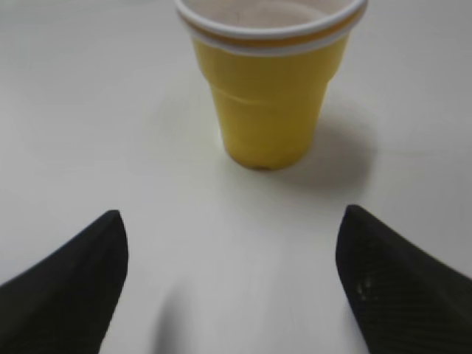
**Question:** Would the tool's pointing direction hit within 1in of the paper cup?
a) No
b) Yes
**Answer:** a

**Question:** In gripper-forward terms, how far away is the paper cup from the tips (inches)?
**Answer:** 1in

